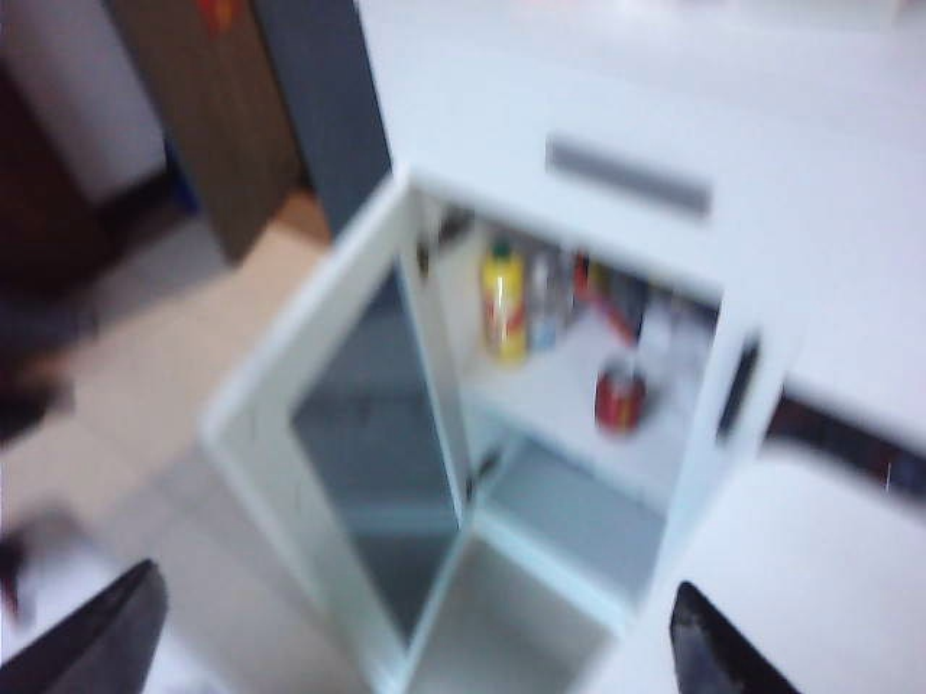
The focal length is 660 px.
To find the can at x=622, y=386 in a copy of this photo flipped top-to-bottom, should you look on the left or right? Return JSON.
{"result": "right"}
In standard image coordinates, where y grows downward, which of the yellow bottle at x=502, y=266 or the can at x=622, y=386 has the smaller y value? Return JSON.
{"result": "the yellow bottle"}
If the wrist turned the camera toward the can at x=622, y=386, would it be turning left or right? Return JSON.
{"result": "right"}
